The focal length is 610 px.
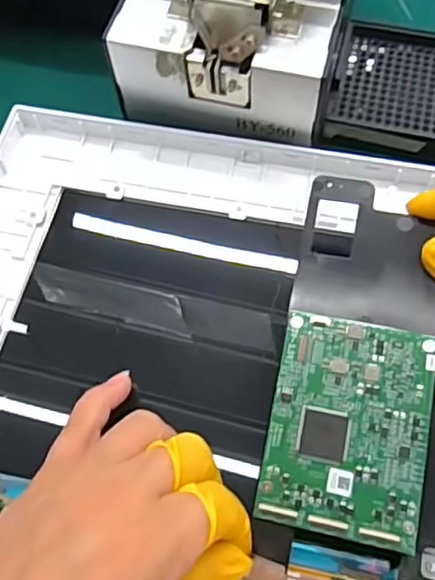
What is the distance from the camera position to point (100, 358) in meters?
2.477

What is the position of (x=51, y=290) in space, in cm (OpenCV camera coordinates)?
(-31.2, -0.1, 115.7)

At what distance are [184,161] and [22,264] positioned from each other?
4.53 inches

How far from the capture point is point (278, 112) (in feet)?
1.134

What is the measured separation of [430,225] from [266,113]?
0.114m

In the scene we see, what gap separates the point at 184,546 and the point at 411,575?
106mm

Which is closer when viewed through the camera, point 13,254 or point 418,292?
point 418,292

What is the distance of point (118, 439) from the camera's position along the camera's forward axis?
0.261 m

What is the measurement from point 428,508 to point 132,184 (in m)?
0.235

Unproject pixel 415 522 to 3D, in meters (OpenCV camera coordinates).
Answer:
(0.085, 0.099, 0.269)

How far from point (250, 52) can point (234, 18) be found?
20 millimetres

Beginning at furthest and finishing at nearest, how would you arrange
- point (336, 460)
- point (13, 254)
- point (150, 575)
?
point (13, 254) > point (336, 460) > point (150, 575)

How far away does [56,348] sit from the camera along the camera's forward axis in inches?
98.98

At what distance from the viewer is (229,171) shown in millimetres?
372

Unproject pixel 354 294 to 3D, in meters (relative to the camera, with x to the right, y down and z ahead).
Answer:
(0.068, 0.002, 0.302)

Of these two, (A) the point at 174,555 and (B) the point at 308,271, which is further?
(B) the point at 308,271

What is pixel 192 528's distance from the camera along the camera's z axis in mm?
235

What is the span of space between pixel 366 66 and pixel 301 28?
9.3 centimetres

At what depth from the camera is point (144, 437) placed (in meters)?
0.264

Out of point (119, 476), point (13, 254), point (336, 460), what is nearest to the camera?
point (119, 476)

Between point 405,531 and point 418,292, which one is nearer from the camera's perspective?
point 405,531

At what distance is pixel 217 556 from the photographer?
252mm

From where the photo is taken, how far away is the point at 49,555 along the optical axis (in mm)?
221
